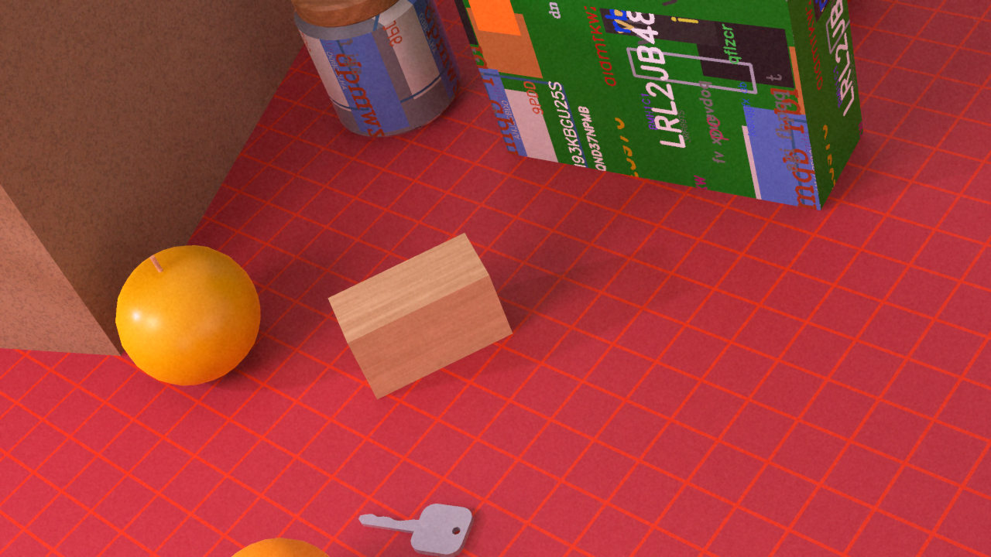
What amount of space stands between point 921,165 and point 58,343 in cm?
48.4

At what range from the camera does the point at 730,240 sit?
729mm

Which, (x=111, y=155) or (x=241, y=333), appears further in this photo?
(x=111, y=155)

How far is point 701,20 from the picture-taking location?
26.37 inches

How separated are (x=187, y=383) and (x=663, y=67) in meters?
0.294

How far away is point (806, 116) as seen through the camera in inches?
26.85

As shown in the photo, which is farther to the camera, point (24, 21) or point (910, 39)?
point (910, 39)

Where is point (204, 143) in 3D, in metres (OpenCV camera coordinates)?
(-0.177, -0.082, 0.865)

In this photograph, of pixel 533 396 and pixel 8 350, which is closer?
pixel 533 396

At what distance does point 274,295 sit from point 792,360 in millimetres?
296

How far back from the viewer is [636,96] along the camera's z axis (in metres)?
0.733

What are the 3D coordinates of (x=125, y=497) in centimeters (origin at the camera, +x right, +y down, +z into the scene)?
(-18.8, 11.1, 72.1)

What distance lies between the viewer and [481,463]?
0.673 m

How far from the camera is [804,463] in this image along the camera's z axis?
0.623 metres

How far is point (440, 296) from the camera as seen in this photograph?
69.4cm

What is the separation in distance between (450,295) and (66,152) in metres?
0.225

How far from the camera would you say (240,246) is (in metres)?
0.835

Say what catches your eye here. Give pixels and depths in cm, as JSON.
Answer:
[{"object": "block", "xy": [420, 316], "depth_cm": 69.6}]
